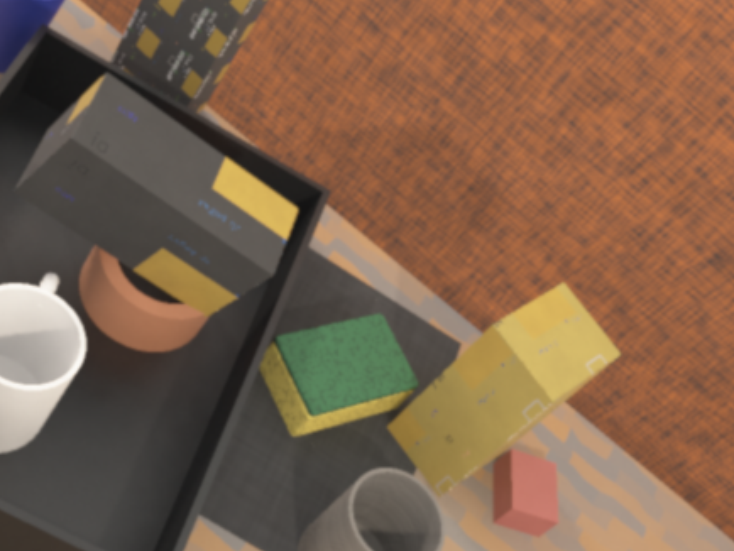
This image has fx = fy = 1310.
Give me the range from the camera to the block @ (525, 492).
(A) 1.65 m
(B) 1.05 m
=> B
Any idea how far the block @ (525, 492) is from point (663, 58)?
(A) 0.52 m
(B) 0.34 m
=> A
distance camera the mug @ (391, 531)
(A) 0.97 m
(B) 0.46 m
=> A
Can you tell how far point (241, 198) is from the camera?
(A) 0.91 m
(B) 1.41 m
(C) 0.59 m
=> A
Where along the depth axis is point (173, 550), counting from the camera?
(A) 1.41 m
(B) 0.48 m
(C) 2.41 m
(D) 0.83 m
=> D
Next, the distance between the cup @ (16, 9) and the mug @ (391, 531).
(A) 0.49 m
(B) 0.33 m
=> A
From the camera, how far is the cup @ (16, 9)?
(A) 1.00 m
(B) 2.07 m
=> A
What's the distance between point (125, 501) and point (173, 550)?
(A) 0.18 m
(B) 0.33 m
(C) 0.09 m
=> C
